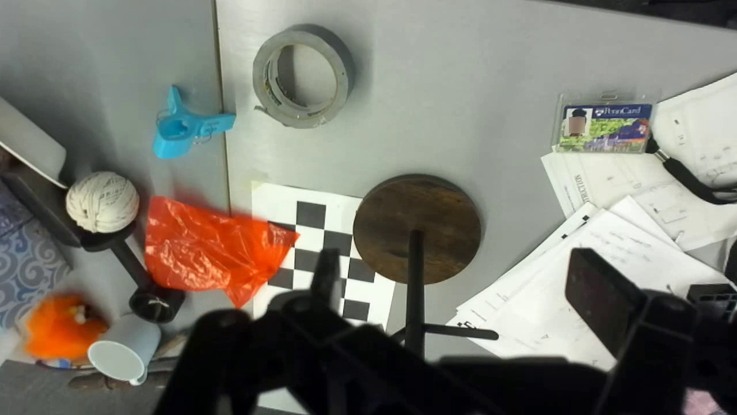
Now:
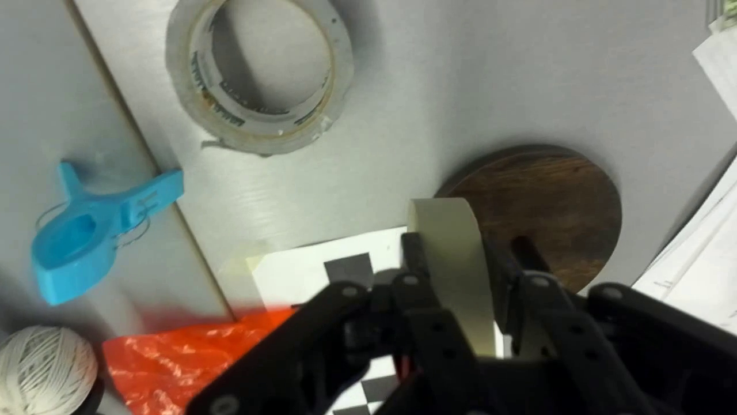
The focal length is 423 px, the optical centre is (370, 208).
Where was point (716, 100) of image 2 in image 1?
[550, 191]
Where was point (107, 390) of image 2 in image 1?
[135, 231]
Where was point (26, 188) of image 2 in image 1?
[146, 92]
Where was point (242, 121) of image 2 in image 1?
[280, 102]
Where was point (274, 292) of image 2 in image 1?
[260, 208]
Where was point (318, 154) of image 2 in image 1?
[315, 135]
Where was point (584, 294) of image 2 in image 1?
[446, 283]
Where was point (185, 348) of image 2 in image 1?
[195, 220]
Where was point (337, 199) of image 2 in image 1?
[317, 165]
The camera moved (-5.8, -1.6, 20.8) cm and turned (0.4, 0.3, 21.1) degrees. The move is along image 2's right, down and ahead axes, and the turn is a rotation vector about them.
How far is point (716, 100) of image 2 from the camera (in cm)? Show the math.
In image 1: (550, 191)
Lens distortion: small
Without the rotation = (550, 191) rotated by (-0.4, -0.3, -21.1) degrees = (530, 131)
Disparity in x = 530 - 716 = -186 px
Pixels from centre = 530 - 370 = 160 px
Depth = (focal length · move right - pixels from centre · move ahead) / disparity = (423 · (-5.8) - 160 · 20.8) / (-186) = (-2453.4 - 3328) / (-186) = -5781.4 / (-186) = 31.1 cm
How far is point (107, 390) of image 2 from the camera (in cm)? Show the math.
In image 1: (135, 231)
Lens distortion: small
Without the rotation = (135, 231) rotated by (-0.4, -0.3, -21.1) degrees = (157, 318)
Disparity in y = 318 - 390 = -72 px
Pixels from centre = 318 - 208 = 110 px
Depth = (focal length · move down - pixels from centre · move ahead) / disparity = (423 · (-1.6) - 110 · 20.8) / (-72) = (-676.8 - 2288) / (-72) = -2964.8 / (-72) = 41.2 cm
